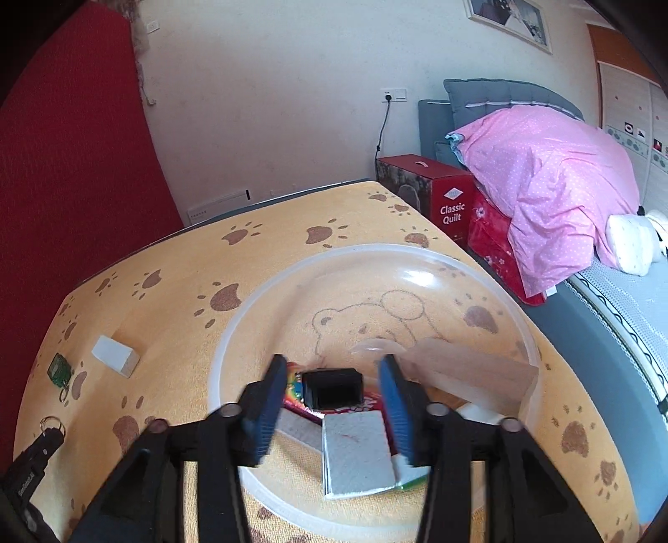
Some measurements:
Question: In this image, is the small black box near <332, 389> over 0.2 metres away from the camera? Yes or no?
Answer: No.

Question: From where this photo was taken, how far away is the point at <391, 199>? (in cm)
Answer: 38.9

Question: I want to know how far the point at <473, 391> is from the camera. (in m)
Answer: 0.116

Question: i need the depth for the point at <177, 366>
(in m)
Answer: 0.201

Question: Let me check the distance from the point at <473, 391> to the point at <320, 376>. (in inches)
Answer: 3.2

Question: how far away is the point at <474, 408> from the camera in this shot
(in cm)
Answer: 11.9

